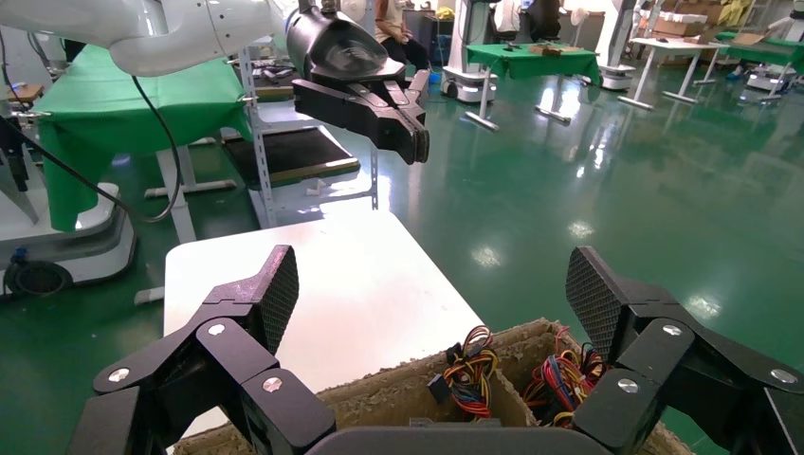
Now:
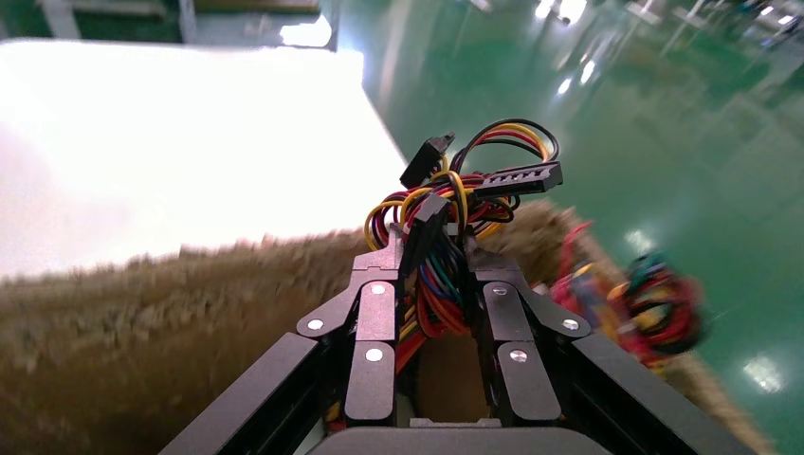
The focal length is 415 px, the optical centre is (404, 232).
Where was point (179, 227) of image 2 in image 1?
[310, 358]
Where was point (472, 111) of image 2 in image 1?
[500, 215]
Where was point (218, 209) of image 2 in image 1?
[332, 342]
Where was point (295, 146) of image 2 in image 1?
[374, 286]
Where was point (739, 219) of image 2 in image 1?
[782, 272]
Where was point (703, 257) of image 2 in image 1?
[753, 316]
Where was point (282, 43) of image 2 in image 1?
[335, 196]
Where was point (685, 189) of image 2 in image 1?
[717, 251]
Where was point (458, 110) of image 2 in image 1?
[487, 217]
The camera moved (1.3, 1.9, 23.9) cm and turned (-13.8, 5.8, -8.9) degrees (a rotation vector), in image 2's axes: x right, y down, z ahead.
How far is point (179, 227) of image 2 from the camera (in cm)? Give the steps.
In image 1: (310, 358)
Lens distortion: small
Without the rotation = (310, 358) rotated by (13.8, -5.8, 8.9) degrees = (258, 238)
Disparity in x = 258 − 179 = 79 px
Pixels from centre = 258 − 404 = -146 px
Depth = (focal length × move right − pixels from centre × move ahead) ÷ disparity = (415 × 1.3 − (-146) × 23.9) ÷ 79 = (539.5 − (-3489.4)) ÷ 79 = 4028.9 ÷ 79 = 51.0 cm
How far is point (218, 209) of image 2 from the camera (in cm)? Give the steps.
In image 1: (332, 342)
Lens distortion: small
Without the rotation = (332, 342) rotated by (13.8, -5.8, 8.9) degrees = (282, 226)
Disparity in x = 282 − 218 = 64 px
Pixels from centre = 282 − 404 = -122 px
Depth = (focal length × move right − pixels from centre × move ahead) ÷ disparity = (415 × 1.3 − (-122) × 23.9) ÷ 64 = (539.5 − (-2915.8)) ÷ 64 = 3455.3 ÷ 64 = 54.0 cm
